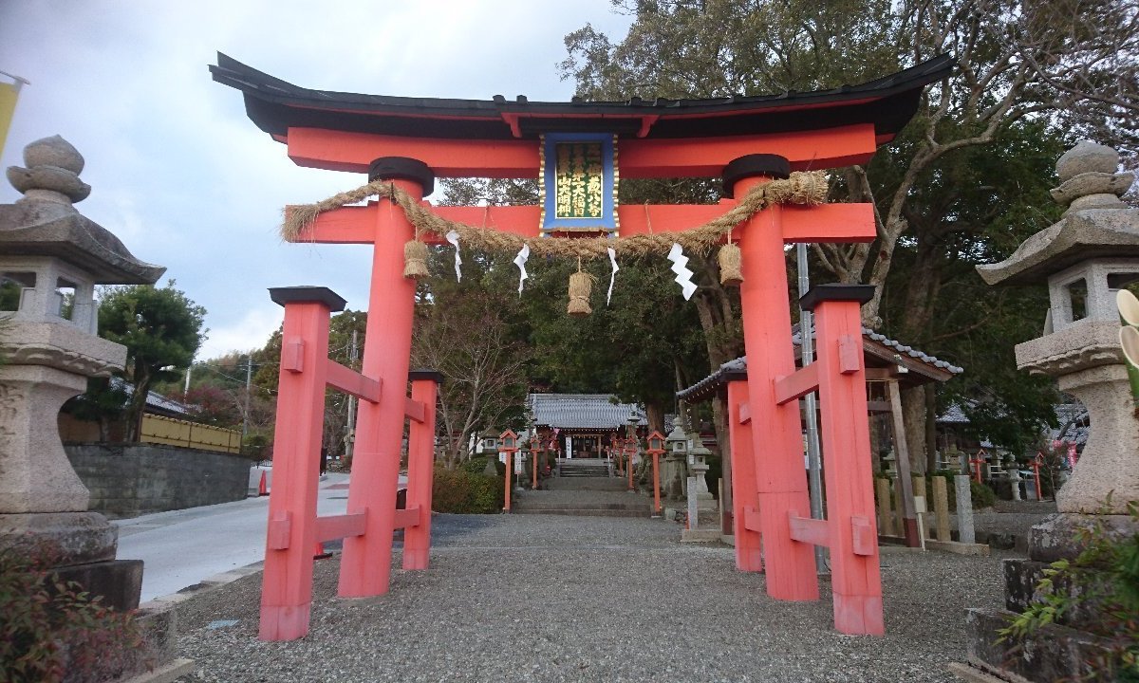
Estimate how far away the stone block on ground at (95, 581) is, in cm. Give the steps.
Edge pixels: (54, 569), (143, 568)
True size ~ 38.4 cm
Size in the image = sqrt((143 - 54)**2 + (569 - 568)**2) = 89 px
Focal length ~ 670 px
Depth = focal length * true size / size in the image = 670 * 38.4 / 89 = 289.1 cm
